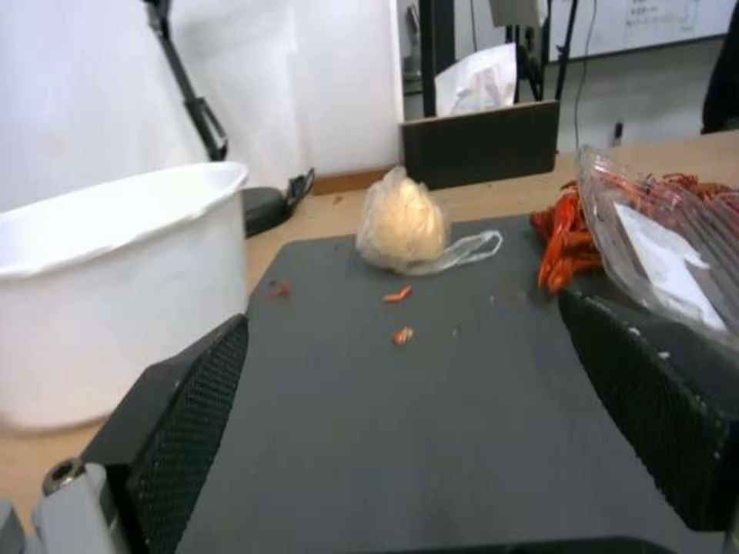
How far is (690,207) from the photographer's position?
0.31 meters

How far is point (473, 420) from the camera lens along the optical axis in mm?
206

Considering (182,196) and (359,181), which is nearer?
(182,196)

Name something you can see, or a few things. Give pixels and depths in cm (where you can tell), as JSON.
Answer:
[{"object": "big white bowl", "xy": [100, 269], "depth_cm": 21.1}, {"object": "clear plastic tray", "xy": [670, 238]}, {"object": "pale wad", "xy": [402, 221], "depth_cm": 34.1}]

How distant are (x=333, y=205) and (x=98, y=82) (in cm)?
48.5

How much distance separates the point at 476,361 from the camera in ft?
0.80

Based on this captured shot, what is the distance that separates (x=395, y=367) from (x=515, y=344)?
0.270 feet

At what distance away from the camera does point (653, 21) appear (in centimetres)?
210.6

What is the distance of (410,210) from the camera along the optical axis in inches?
13.50

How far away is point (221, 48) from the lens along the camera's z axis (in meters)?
0.65

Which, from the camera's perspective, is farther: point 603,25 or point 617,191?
point 603,25

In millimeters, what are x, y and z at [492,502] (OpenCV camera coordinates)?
(55, 74, 167)

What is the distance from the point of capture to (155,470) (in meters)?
0.07

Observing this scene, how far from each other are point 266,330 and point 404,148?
335mm

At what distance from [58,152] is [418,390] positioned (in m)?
0.83

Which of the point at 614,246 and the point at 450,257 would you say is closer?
the point at 614,246

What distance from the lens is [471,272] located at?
1.120 ft

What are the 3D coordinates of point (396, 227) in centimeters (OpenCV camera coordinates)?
(2.5, -3.7, 34.1)
